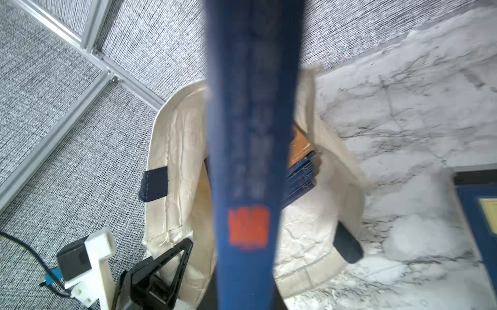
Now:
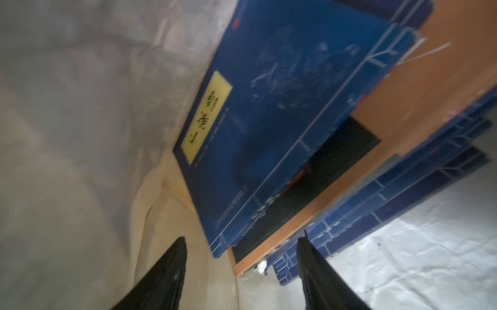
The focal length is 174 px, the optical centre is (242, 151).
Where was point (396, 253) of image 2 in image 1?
[286, 221]
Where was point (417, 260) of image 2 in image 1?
[291, 223]
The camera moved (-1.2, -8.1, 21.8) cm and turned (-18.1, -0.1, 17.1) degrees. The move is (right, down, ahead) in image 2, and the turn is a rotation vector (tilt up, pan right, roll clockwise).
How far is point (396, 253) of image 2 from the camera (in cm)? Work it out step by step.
Same point in image 1: (286, 221)
Lens distortion: small, but non-square pixels can throw off triangulation
Depth ≈ 12.6 cm
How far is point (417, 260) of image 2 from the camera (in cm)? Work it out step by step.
Same point in image 1: (291, 223)
Lens distortion: small, but non-square pixels can throw off triangulation
Depth ≈ 11.8 cm
